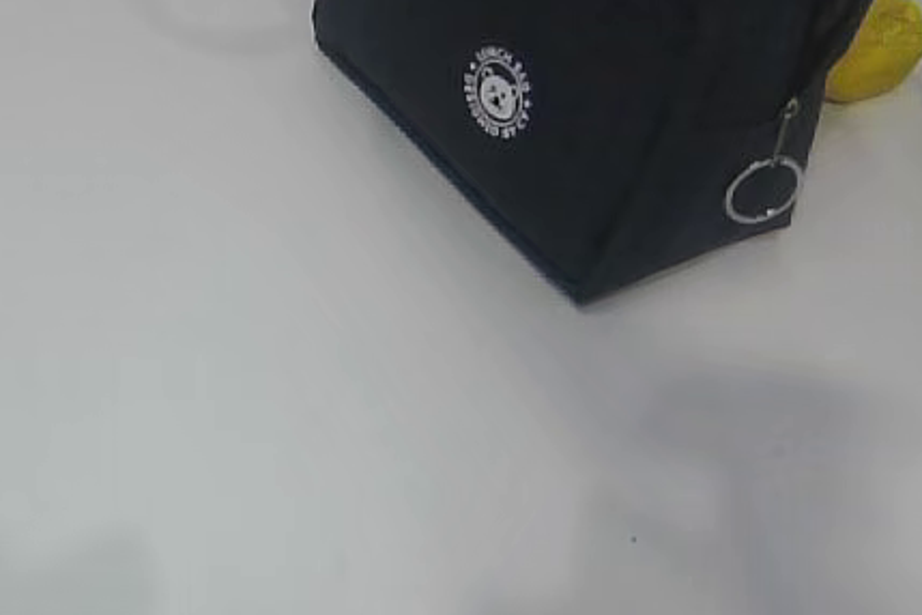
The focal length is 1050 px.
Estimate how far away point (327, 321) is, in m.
0.401
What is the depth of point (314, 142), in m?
0.463
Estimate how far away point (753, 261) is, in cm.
43.6
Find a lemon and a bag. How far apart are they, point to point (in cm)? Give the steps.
Lemon: pixel (880, 48), depth: about 49.2 cm
Bag: pixel (607, 97), depth: about 35.8 cm
Difference in the image plane: about 16.3 cm
Depth difference = 49.2 - 35.8 = 13.4 cm
Distance = sqrt(difference in the image plane^2 + depth difference^2) = sqrt(16.3^2 + 13.4^2) = 21.1 cm
